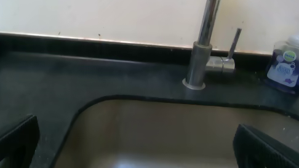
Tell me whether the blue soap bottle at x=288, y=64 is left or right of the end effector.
Right
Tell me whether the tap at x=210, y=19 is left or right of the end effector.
Right
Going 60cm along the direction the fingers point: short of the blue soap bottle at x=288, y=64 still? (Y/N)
N
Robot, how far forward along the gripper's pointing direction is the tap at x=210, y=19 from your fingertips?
Roughly 280mm
